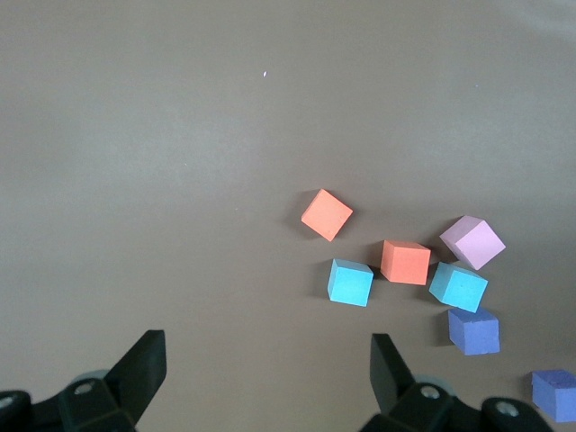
1. Would the light blue block located at x=351, y=278 have a bigger row number than the orange block located at x=327, y=213 in an image array where row 0 is the top?
A) yes B) no
A) yes
2. If the gripper moved sideways into the orange block located at x=327, y=213, which side of the gripper, left or right, would trail behind the contact, as the camera sees it?
A) left B) right
A) left
3. After mirroring the image left-to-right, which would appear higher, the orange block located at x=327, y=213 or the light blue block located at x=351, y=278?
A) the light blue block B) the orange block
B) the orange block
